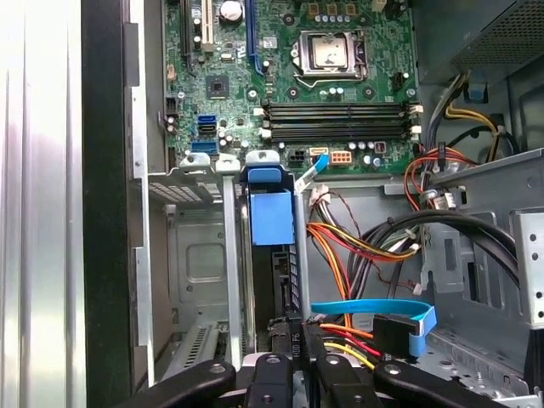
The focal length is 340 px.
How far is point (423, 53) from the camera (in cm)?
34.3
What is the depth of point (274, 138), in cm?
31.7
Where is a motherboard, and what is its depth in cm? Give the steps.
Position in the image: (303, 80)
Opposite edges: (166, 87), (415, 87)
Span in pixels = 415 - 166 = 249 px
Real span ≈ 24.8 cm
Depth = focal length × real span / span in pixels = 340 × 24.8 / 249 = 33.9 cm
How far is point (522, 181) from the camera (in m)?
0.219
